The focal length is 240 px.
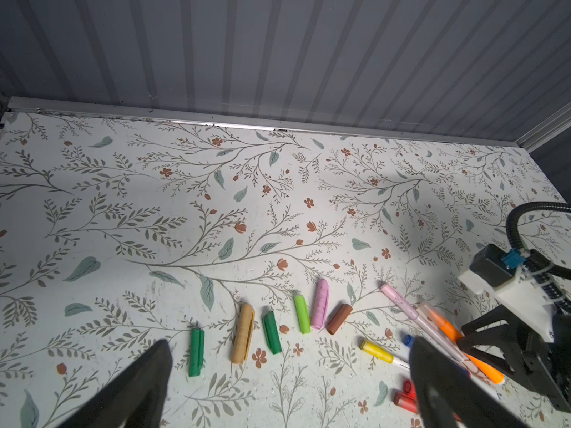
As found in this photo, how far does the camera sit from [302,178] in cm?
40.2

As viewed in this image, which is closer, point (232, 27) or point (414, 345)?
point (414, 345)

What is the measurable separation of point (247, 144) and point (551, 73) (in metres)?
0.676

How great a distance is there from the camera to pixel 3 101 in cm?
34.2

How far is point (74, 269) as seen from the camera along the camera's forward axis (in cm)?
25.9

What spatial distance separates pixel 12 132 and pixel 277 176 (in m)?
0.344

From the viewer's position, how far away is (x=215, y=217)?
1.078 feet

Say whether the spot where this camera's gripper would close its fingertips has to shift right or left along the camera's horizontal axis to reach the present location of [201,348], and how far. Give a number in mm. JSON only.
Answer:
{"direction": "left", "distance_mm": 86}

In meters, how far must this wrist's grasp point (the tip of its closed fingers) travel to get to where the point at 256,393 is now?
0.202

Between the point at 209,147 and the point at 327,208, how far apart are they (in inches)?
8.18

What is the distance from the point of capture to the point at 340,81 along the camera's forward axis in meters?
0.437

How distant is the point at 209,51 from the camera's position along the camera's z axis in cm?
35.3

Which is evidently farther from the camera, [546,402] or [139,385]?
[546,402]

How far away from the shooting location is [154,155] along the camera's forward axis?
34.8cm

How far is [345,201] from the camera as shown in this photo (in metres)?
0.405

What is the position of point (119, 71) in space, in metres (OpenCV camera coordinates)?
(-0.241, -0.194, 0.353)

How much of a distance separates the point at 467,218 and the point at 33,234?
66.6cm

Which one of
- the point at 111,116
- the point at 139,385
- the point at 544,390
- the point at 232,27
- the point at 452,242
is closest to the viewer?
the point at 139,385

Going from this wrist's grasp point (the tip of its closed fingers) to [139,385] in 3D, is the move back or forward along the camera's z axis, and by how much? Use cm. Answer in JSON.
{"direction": "back", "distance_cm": 1.9}

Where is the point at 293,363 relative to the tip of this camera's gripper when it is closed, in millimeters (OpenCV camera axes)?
(8, 108, 179)

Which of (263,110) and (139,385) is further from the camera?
(263,110)

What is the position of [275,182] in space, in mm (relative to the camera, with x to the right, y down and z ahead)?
(-15, -46, 383)

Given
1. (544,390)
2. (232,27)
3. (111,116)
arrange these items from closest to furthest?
(544,390), (232,27), (111,116)

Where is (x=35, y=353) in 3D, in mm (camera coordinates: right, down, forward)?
(-227, 119, 221)

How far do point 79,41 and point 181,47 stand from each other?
12.4 centimetres

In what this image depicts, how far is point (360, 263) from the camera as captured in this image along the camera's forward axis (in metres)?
0.357

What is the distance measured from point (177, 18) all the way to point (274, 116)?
0.211m
